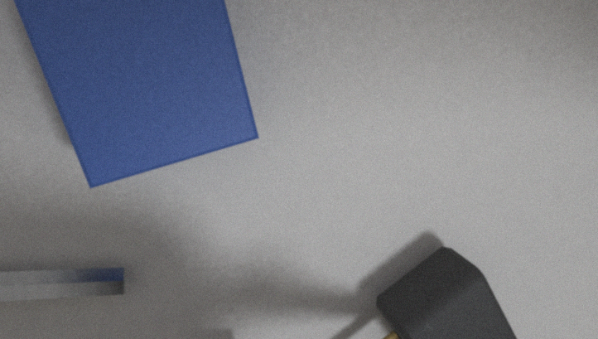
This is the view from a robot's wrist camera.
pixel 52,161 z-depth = 11 cm
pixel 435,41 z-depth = 13 cm
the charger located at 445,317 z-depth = 14 cm
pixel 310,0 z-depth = 12 cm
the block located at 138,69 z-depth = 9 cm
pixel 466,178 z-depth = 15 cm
